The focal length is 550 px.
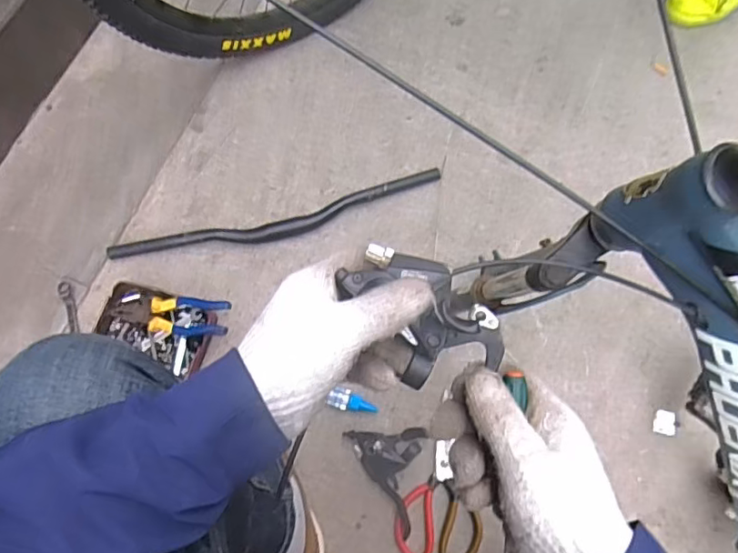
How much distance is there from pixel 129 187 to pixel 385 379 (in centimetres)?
73.1

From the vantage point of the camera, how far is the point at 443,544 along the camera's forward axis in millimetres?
775

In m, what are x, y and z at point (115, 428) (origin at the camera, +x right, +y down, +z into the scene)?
(-0.142, 0.085, 0.309)

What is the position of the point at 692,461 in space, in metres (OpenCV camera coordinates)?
(0.481, 0.276, 0.826)

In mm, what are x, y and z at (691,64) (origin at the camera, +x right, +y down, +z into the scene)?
(599, -395, 1031)

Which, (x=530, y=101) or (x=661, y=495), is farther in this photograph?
(x=530, y=101)

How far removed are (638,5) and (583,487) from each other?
1024 mm

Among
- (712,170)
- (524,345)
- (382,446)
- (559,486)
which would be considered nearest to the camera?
(559,486)

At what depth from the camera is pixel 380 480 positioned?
2.540ft

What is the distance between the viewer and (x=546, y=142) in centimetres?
97.4

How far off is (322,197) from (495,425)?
2.134 ft

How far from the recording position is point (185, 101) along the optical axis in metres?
0.975

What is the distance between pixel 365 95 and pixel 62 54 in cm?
53.6

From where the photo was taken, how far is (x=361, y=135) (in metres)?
0.968

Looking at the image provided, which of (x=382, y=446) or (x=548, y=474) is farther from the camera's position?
(x=382, y=446)

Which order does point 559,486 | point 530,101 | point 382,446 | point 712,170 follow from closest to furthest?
point 559,486
point 712,170
point 382,446
point 530,101

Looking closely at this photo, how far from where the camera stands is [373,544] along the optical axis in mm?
779

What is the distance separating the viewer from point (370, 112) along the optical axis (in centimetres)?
97.9

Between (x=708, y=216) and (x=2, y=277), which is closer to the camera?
(x=708, y=216)

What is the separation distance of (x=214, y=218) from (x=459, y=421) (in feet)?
2.180

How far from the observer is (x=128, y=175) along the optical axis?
933 mm

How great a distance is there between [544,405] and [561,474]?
1.86 inches

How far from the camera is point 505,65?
3.332 ft
